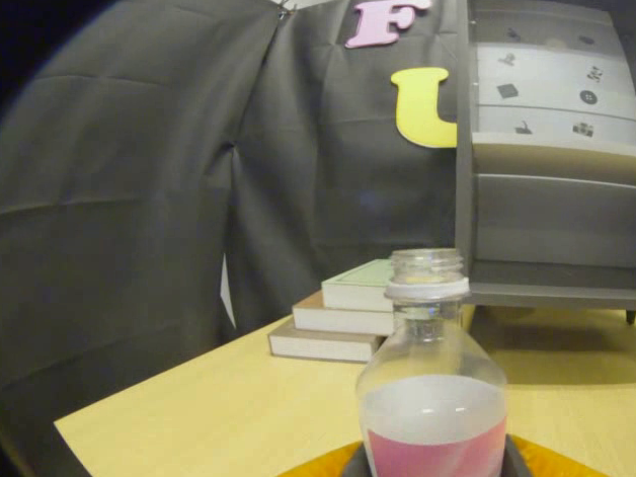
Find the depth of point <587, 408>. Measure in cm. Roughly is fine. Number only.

21

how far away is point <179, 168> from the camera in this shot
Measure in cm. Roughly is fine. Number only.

93

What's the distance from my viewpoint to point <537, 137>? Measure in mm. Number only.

291

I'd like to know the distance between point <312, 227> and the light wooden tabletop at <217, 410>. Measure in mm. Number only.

701

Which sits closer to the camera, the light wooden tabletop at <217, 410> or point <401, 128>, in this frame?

light wooden tabletop at <217, 410>

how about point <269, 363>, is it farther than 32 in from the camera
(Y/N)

N

